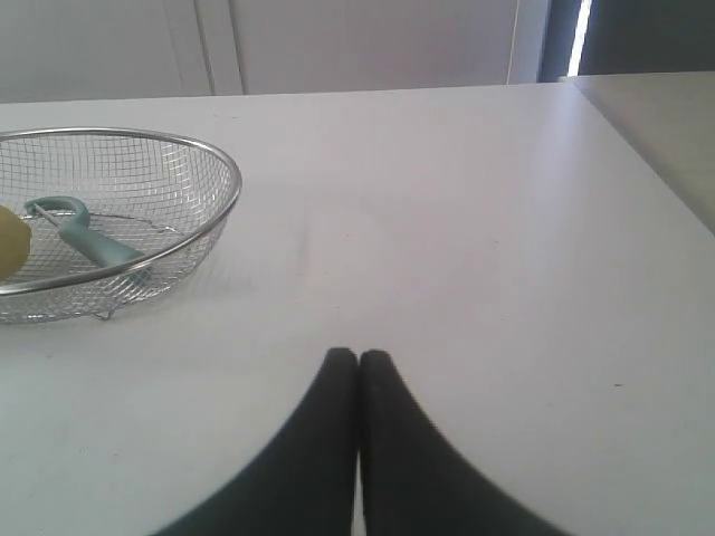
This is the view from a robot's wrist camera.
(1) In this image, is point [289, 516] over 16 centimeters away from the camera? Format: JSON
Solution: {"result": false}
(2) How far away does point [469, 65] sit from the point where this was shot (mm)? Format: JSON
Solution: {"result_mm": 1013}
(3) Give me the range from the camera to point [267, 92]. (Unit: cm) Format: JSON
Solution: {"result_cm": 102.3}
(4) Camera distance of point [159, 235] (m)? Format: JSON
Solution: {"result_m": 0.441}
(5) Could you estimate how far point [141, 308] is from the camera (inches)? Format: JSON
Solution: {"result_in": 14.9}
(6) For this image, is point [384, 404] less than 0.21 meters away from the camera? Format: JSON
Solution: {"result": true}
